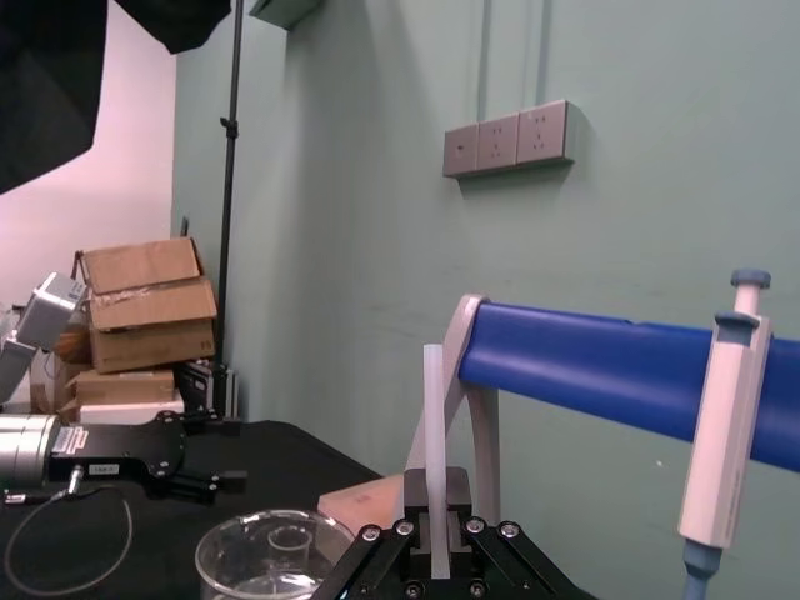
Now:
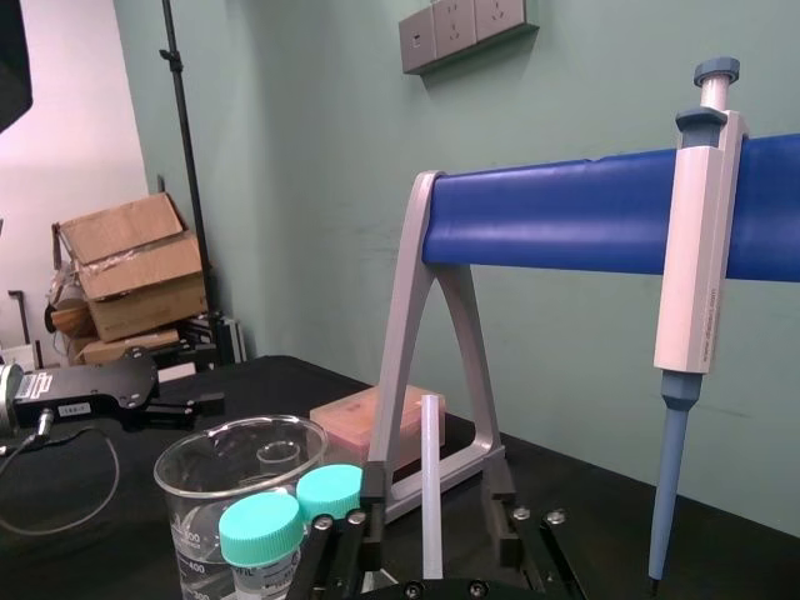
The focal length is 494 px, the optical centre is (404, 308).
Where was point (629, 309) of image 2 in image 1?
[632, 433]
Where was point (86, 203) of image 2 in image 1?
[109, 232]
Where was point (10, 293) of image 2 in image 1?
[14, 307]
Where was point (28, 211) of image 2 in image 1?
[52, 232]
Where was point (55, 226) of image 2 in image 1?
[78, 254]
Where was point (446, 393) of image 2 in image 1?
hidden
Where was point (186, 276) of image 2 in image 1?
[194, 320]
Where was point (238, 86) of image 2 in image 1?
[280, 154]
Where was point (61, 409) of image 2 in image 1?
[92, 467]
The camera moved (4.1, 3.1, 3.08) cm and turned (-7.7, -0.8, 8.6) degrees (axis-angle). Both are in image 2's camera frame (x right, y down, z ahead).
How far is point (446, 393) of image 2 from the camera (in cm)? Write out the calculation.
In image 1: hidden, so can't triangulate
Depth by eye ~ 100.5 cm
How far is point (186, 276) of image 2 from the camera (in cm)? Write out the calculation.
In image 1: (194, 320)
Lens distortion: small
Corrected for the turn = (194, 320) rotated by (7.7, 0.8, -8.6) degrees = (201, 285)
Parallax in x = 201 - 186 = 15 px
Pixels from centre = 201 - 404 = -203 px
Depth = (focal length * move right - pixels from centre * move ahead) / parallax = (494 * 4.1 - (-203) * 3.08) / 15 = (2025.4 - (-625.24)) / 15 = 2650.64 / 15 = 176.7 cm
